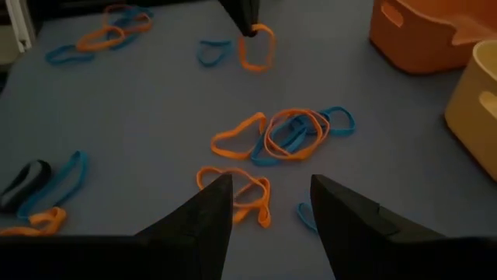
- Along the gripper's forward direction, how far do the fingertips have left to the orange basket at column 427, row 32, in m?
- About 0.209 m, forward only.
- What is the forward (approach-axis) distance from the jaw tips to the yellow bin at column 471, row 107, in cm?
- That'd be 13.5 cm.
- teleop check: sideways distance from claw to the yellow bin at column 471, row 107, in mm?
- About 197 mm to the right.
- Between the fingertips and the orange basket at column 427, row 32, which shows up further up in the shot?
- The orange basket at column 427, row 32 is further up in the shot.
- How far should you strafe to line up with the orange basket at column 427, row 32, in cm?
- For the orange basket at column 427, row 32: 18.7 cm to the right.
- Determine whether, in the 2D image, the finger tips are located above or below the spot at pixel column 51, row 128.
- The finger tips appear below the spot at pixel column 51, row 128 in the 2D image.
